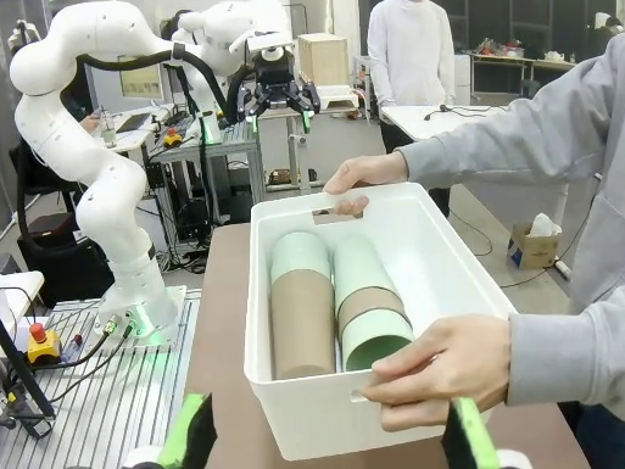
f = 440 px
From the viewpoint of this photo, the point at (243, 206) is 2.87 metres away.
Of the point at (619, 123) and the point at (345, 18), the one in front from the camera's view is the point at (619, 123).
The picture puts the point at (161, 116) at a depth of 2.87 metres.
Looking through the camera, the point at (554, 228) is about 1.99 metres away.
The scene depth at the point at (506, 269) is 2.16 metres.
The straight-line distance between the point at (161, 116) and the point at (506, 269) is 2.37 metres.
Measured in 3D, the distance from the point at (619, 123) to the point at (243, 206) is 2.53 metres.
